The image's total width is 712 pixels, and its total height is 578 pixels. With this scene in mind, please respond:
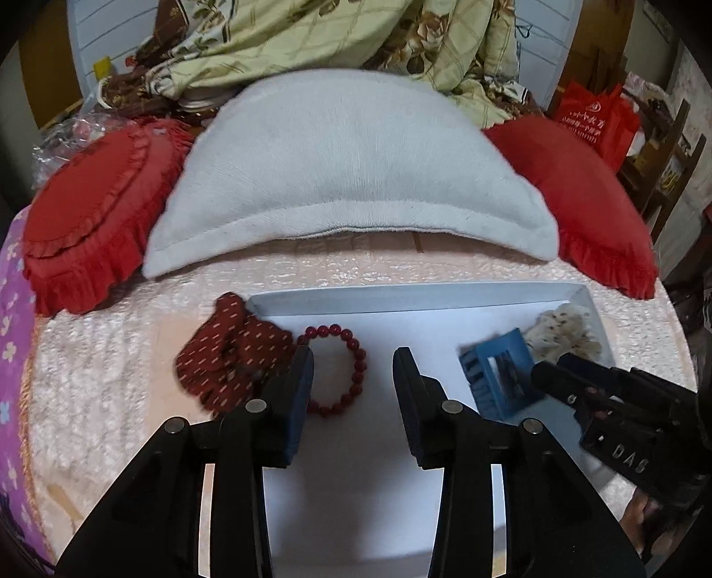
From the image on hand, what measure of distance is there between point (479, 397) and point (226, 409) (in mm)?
173

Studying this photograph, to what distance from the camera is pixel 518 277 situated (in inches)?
10.42

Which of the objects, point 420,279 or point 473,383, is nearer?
point 473,383

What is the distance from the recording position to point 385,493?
0.502 feet

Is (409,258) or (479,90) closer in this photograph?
(409,258)

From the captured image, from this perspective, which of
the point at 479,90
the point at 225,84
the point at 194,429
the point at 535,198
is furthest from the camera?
the point at 479,90

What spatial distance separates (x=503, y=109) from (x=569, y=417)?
2.630ft

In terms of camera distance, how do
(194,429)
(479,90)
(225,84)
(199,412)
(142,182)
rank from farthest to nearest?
(479,90), (225,84), (142,182), (199,412), (194,429)

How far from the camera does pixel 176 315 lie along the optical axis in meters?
0.20

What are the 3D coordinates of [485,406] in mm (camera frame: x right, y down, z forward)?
(97, 87, 177)

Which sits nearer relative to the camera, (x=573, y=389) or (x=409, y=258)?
(x=573, y=389)

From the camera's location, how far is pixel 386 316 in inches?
8.89

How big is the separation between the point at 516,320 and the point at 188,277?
12.18 inches

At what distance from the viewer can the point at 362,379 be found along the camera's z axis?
0.636 ft

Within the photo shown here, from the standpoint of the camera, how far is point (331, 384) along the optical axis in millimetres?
193

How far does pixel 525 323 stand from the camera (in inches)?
9.14

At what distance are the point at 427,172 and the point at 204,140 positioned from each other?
230 millimetres

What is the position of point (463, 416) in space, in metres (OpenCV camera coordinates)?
(0.033, 0.038, 0.073)

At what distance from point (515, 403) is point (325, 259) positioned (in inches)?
7.97

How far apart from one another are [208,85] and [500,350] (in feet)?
2.15

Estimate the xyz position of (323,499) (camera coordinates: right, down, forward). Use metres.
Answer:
(-0.022, 0.143, 0.148)

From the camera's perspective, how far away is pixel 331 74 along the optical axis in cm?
25.7

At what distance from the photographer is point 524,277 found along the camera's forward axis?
0.867 ft
